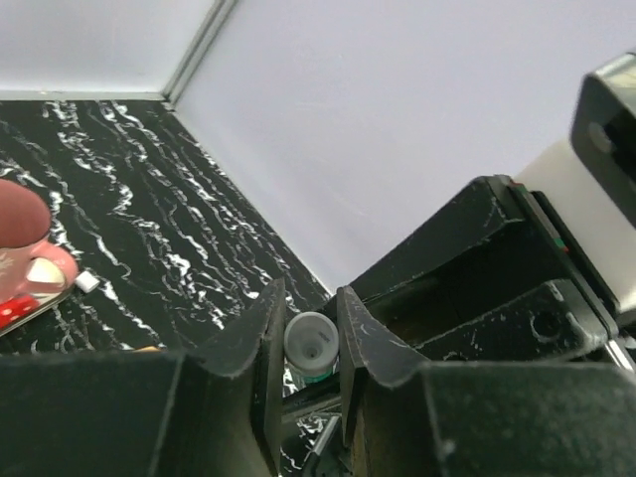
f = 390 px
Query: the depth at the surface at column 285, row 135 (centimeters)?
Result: 83.9 centimeters
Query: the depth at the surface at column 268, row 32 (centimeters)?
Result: 78.0 centimeters
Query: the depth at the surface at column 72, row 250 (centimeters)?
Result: 51.1 centimeters
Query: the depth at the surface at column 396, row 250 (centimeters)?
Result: 15.6 centimeters
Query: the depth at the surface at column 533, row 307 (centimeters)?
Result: 11.9 centimeters
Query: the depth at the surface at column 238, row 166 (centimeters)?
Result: 88.4 centimeters
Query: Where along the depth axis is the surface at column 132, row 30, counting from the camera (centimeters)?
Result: 69.8 centimeters
